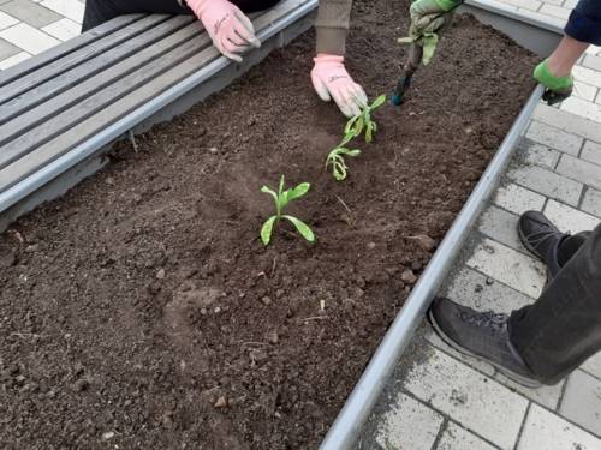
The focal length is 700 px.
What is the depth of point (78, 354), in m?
1.27
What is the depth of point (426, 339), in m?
1.55
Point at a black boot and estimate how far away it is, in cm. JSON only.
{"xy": [480, 337], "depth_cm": 148.8}
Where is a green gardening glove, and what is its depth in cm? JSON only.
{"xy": [553, 84], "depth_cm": 178.1}
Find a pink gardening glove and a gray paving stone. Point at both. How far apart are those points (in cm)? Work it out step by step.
Pink gardening glove: at (337, 84), depth ≈ 169.1 cm
Gray paving stone: at (483, 292), depth ≈ 163.3 cm
Offset in the image plane ≈ 60.1 cm
Depth offset = 169.1 - 163.3 = 5.8 cm
Distance = √(offset in the image plane² + depth offset²) = √(60.1² + 5.8²) = 60.4 cm
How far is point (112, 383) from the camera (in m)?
1.24
